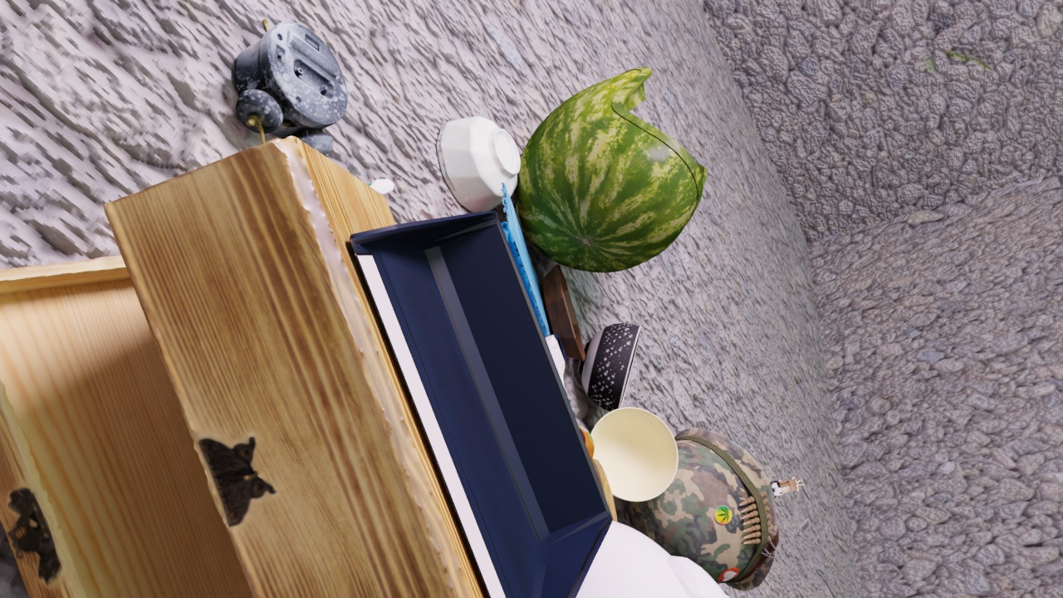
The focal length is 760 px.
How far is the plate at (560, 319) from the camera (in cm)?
96.4
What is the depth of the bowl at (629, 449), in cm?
98.9
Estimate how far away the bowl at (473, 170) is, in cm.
89.4
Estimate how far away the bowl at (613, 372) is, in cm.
102.0
